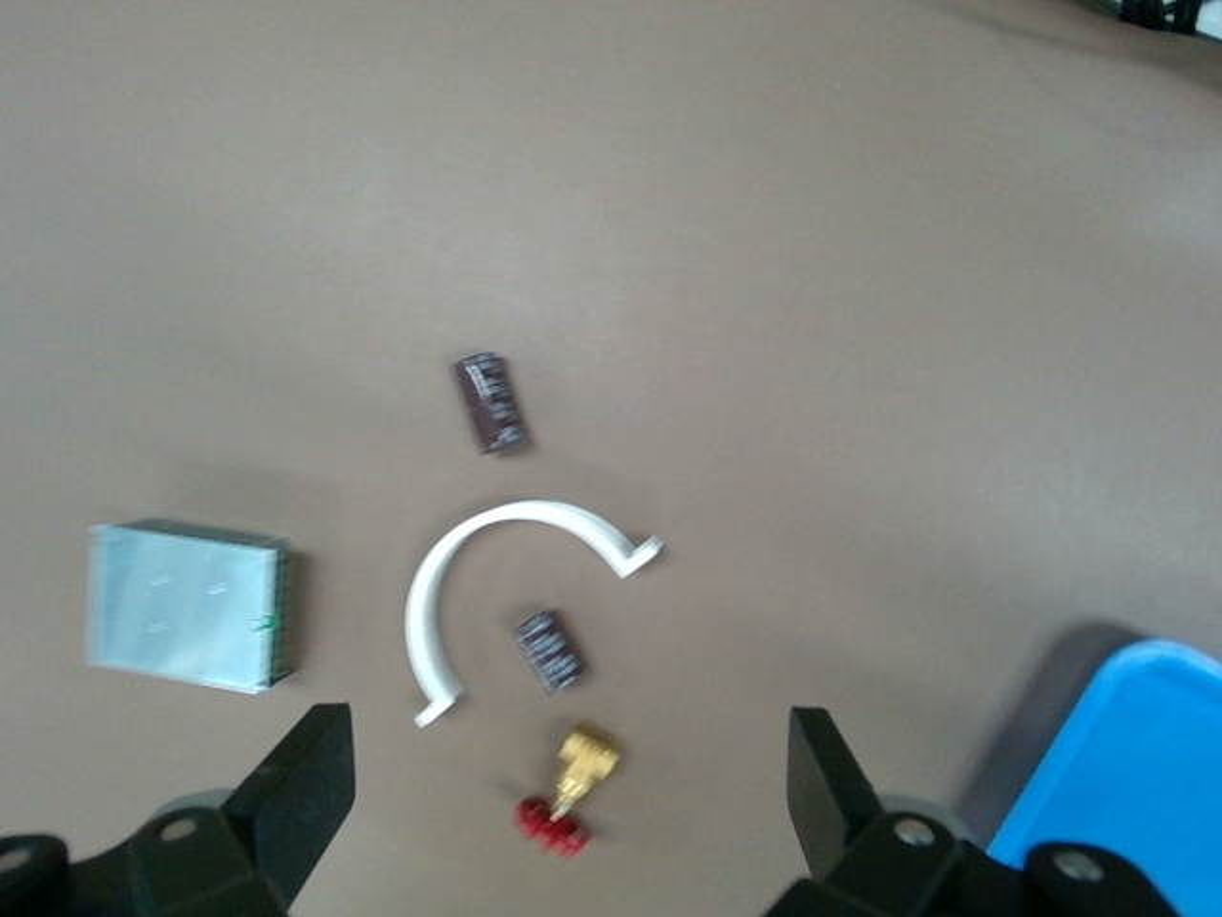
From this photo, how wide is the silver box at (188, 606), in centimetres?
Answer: Roughly 13.4 cm.
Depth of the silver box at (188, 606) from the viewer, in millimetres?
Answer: Roughly 492 mm.
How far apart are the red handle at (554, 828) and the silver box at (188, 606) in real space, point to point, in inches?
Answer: Roughly 11.2 in.
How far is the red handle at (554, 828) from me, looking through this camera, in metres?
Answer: Roughly 0.476 m.
